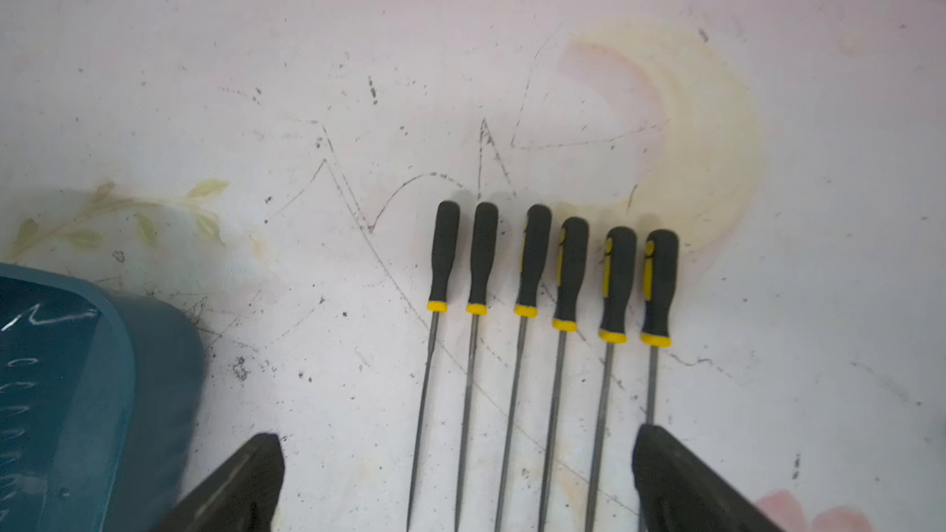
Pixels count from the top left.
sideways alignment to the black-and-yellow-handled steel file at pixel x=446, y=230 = 6mm left
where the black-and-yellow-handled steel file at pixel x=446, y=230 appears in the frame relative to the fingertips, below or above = above
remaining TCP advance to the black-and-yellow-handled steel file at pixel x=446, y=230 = 139mm
